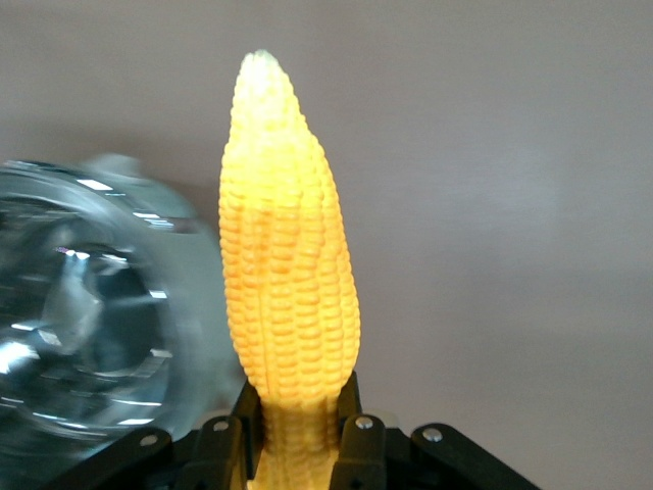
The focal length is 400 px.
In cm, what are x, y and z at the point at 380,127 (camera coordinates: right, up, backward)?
(4.6, 10.7, -35.2)

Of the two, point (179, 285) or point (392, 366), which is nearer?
point (179, 285)

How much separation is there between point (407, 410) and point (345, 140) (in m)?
0.260

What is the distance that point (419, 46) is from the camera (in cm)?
34.6

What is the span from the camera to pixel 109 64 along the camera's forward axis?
0.352 metres

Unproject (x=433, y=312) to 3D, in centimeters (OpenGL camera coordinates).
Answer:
(9.7, -6.2, -36.7)

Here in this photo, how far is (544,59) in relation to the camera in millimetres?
345

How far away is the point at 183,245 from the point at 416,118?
0.226m

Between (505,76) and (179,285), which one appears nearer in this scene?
(179,285)

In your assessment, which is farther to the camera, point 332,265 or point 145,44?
point 145,44

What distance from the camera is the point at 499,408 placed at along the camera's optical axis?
374mm

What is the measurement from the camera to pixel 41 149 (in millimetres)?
360

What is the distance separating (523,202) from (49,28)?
1.492 feet

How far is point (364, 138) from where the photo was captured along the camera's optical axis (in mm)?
353

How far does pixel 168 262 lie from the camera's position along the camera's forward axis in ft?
0.847

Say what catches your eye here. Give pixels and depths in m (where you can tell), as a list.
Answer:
- corn [287,265]: 0.124 m
- pot [93,317]

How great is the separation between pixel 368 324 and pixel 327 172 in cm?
26.3

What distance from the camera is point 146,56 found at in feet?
1.150
